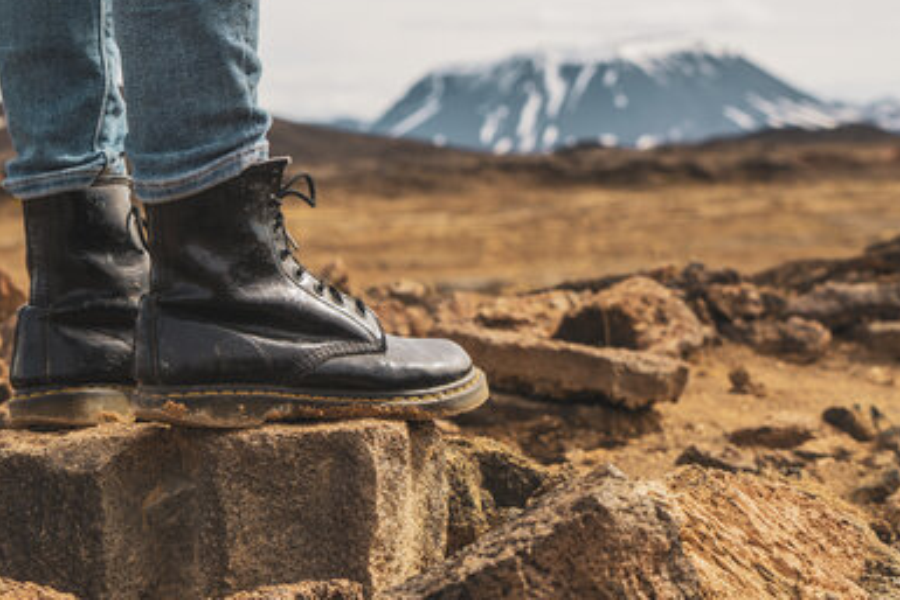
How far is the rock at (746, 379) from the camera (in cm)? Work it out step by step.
Opposite edges: (729, 387), (765, 388)
Real size ≈ 13.6 cm
Size in the image = √((765 - 729)² + (388 - 387)²) = 36 px
Focal length ≈ 1000 px
Distance from the camera = focal length · real size / size in the image = 1000 · 13.6 / 36 = 377.8 cm
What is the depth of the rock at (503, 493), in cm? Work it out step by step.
Opposite edges: (459, 436), (459, 550)
Real size ≈ 24.0 cm
Size in the image = 550 - 436 = 114 px
Distance from the camera = focal length · real size / size in the image = 1000 · 24.0 / 114 = 210.5 cm
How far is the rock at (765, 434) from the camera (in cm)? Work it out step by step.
Opposite edges: (726, 438), (813, 434)
Real size ≈ 27.4 cm
Size in the image = √((813 - 726)² + (438 - 434)²) = 87 px
Distance from the camera = focal length · real size / size in the image = 1000 · 27.4 / 87 = 314.9 cm
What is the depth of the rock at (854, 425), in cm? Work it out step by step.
Opposite edges: (820, 416), (879, 425)
Real size ≈ 19.5 cm
Size in the image = √((879 - 820)² + (425 - 416)²) = 60 px
Distance from the camera = focal length · real size / size in the image = 1000 · 19.5 / 60 = 325.0 cm
